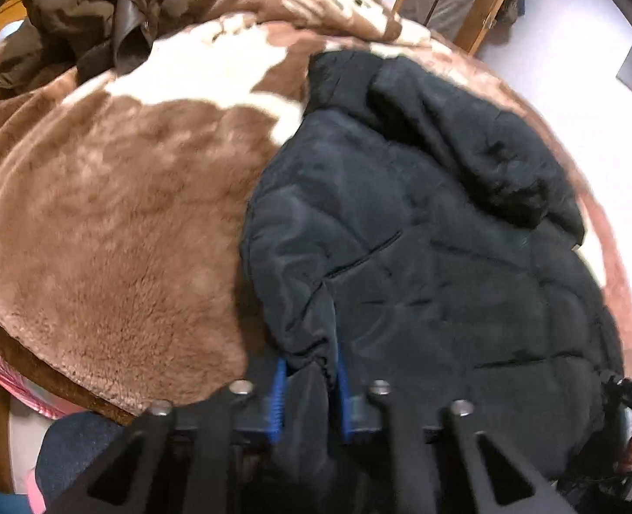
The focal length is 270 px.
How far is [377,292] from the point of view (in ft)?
0.461

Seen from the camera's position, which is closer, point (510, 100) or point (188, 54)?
point (188, 54)

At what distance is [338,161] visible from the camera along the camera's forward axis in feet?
0.568

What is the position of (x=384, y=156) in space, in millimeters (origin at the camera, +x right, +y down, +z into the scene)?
(58, -85, 210)

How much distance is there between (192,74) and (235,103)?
10.4cm

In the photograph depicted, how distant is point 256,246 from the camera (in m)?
0.119

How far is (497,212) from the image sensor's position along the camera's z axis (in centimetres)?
22.3

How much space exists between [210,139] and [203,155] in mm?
29

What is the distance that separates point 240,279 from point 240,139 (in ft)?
0.492

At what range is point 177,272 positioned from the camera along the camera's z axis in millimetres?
128

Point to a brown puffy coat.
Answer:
(73, 6)

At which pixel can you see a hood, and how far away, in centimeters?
(484, 144), 21.5 centimeters

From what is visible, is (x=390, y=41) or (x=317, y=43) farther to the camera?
(x=390, y=41)

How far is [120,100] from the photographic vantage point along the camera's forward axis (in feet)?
0.748

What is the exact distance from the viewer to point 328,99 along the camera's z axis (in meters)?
0.239

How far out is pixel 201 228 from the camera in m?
0.148

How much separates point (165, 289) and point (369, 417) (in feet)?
0.369

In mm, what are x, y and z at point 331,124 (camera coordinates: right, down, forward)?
(15, -116, 215)

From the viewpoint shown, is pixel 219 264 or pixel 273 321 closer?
pixel 273 321
